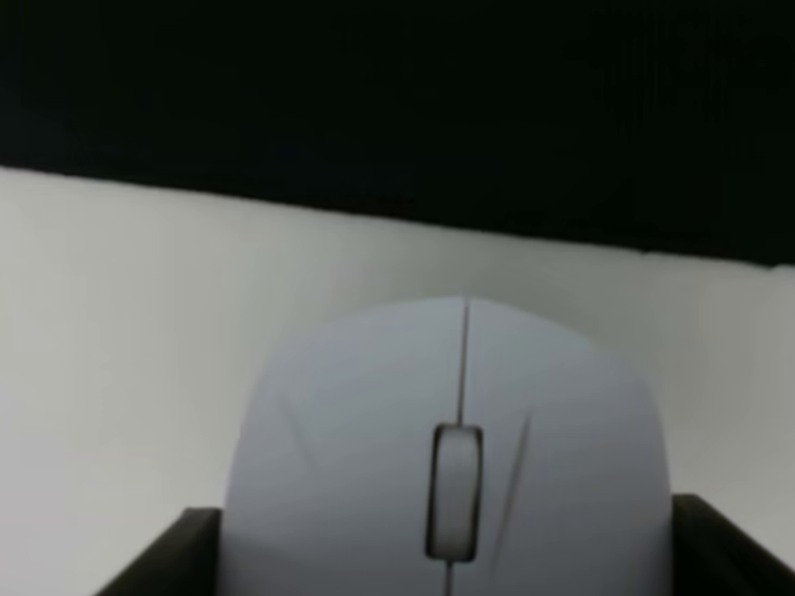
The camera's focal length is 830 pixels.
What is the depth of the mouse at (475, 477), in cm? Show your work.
Real size ≈ 5.6 cm
Edge pixels: (230, 477), (668, 477)
Apparent size = 668 − 230 = 438 px
Distance from the camera = focal length × real size / apparent size = 830 × 5.6 / 438 = 10.6 cm
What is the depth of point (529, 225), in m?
0.171
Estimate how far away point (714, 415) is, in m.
0.181
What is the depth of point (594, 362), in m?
0.109
